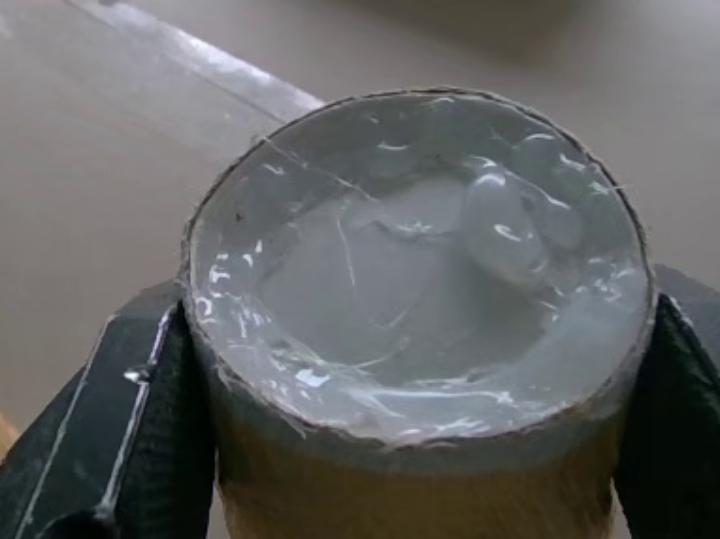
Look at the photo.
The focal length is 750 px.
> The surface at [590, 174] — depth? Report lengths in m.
0.086 m.
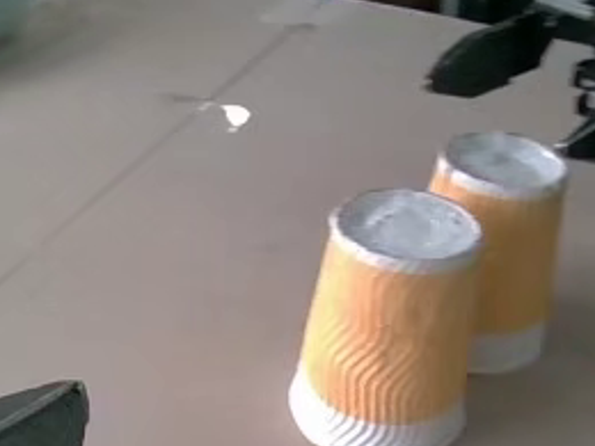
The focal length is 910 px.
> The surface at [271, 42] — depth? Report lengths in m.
0.721 m.
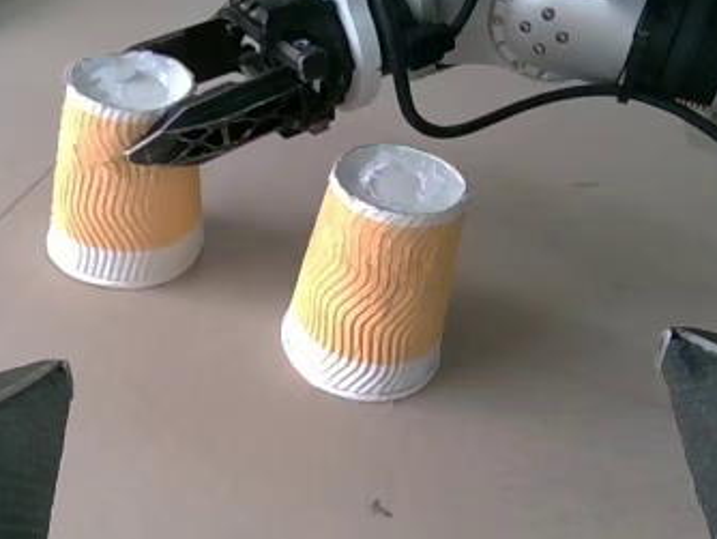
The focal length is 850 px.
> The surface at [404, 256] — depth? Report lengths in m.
0.316 m.
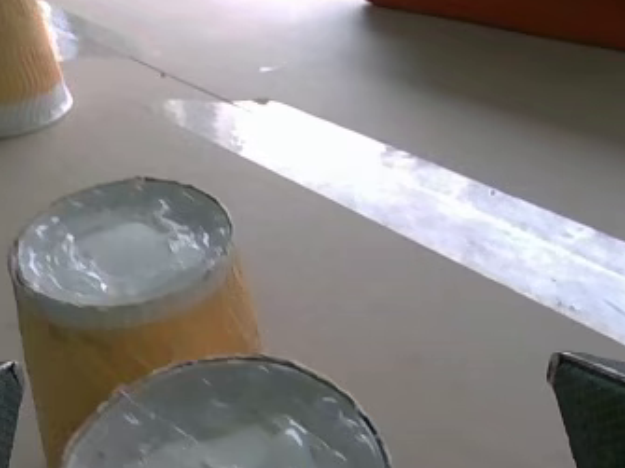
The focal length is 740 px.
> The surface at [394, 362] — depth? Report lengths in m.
0.241 m.
